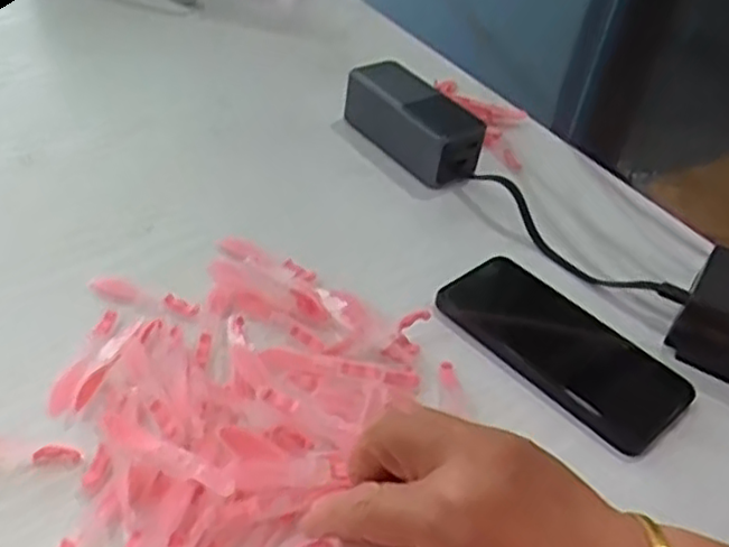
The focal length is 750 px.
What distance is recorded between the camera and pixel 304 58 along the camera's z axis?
0.77 m

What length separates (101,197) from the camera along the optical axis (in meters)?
0.56

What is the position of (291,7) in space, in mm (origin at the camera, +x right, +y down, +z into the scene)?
(-80, -292, 818)

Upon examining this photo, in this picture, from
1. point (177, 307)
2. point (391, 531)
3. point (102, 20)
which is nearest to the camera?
point (391, 531)

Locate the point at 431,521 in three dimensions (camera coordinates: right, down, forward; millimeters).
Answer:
(23, 86, 261)

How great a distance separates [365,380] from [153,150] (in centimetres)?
30.2

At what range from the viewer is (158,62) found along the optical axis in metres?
0.73

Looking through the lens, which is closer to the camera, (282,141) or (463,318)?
(463,318)

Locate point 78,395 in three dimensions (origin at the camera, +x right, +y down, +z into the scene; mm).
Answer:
(-159, 68, 409)

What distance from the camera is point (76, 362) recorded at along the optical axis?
428 millimetres

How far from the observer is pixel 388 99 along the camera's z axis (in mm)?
627

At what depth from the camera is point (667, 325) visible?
51.6cm

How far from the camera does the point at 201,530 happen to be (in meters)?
0.35

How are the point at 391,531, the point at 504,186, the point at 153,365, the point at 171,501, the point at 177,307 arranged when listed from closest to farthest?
the point at 391,531 → the point at 171,501 → the point at 153,365 → the point at 177,307 → the point at 504,186

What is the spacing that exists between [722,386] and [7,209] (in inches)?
19.98

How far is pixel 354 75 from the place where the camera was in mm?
652

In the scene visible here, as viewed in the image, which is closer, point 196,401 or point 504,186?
point 196,401

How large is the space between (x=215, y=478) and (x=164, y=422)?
1.86 inches

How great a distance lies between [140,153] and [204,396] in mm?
284

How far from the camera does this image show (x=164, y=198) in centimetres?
56.9

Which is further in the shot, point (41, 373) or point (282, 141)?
point (282, 141)

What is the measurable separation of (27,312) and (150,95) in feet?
0.96

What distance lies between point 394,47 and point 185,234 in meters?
0.37
